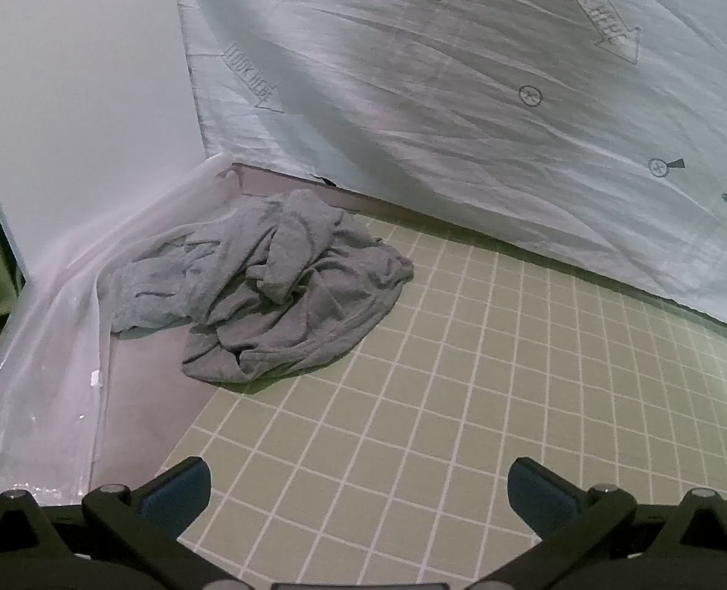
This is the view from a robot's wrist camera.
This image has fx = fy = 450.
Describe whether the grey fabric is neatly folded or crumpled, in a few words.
Crumpled in a heap
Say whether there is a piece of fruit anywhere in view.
No, there isn't
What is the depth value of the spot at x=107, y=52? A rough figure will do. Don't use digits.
Forty-seven centimetres
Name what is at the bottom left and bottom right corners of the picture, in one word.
Gripper
